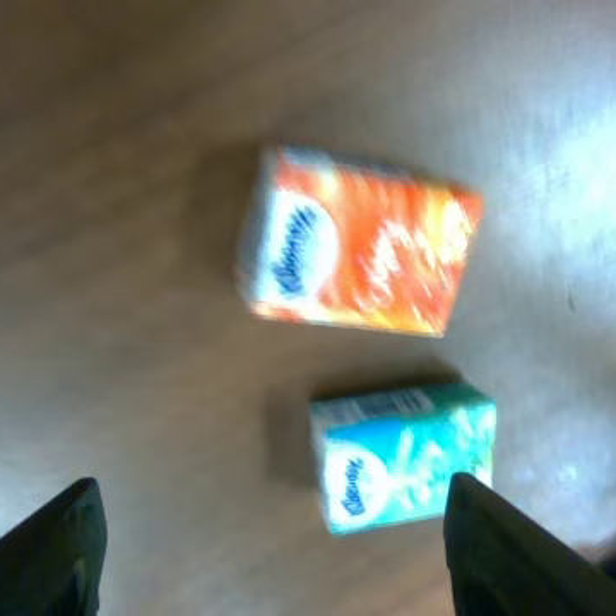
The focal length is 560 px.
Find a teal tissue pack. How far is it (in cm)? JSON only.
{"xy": [401, 454], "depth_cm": 22.2}
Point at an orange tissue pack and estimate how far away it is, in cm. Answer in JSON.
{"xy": [360, 240], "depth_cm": 18.2}
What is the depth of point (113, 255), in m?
0.20
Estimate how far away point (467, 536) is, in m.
0.08
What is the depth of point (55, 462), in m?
0.22
